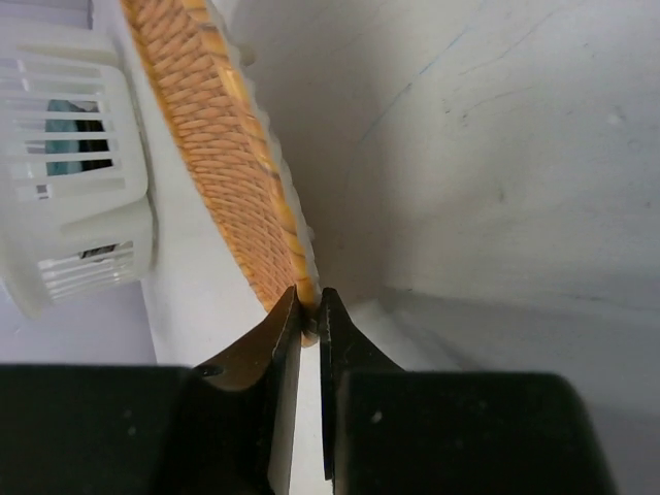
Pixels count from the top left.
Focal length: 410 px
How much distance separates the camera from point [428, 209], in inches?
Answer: About 4.9 inches.
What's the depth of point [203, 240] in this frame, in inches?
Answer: Point [203, 240] sits about 13.5 inches away.
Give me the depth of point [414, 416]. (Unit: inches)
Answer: Roughly 1.3 inches from the viewpoint.
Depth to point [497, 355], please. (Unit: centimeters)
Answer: That's 11.1 centimeters.
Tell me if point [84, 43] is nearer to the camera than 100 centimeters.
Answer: yes
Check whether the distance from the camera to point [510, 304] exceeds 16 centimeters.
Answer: no
